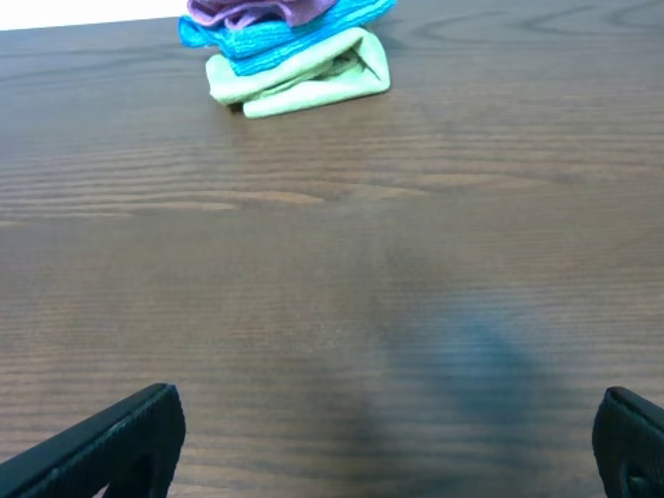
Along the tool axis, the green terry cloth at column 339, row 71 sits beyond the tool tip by 34.9cm.
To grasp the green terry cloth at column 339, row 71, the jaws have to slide left.
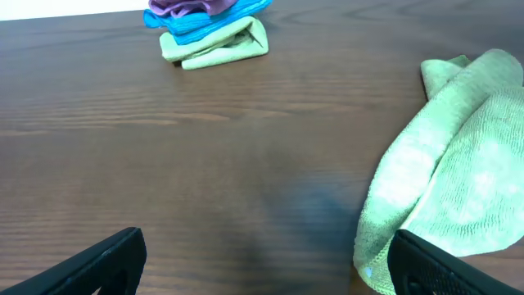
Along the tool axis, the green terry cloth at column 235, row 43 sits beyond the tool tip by 34.8cm.
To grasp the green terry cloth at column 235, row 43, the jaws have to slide left.
